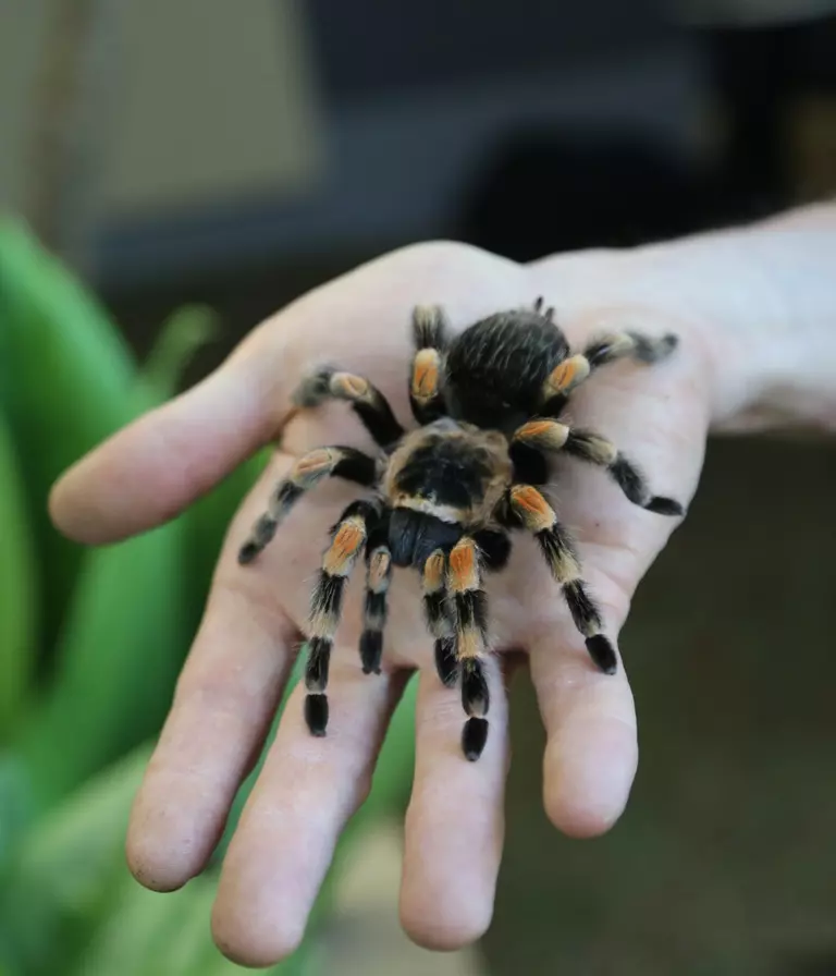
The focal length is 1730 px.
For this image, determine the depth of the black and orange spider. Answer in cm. About 39.7 centimetres.
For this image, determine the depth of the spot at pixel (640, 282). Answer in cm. About 43.8 centimetres.
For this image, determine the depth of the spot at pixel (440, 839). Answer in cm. About 32.3 centimetres.
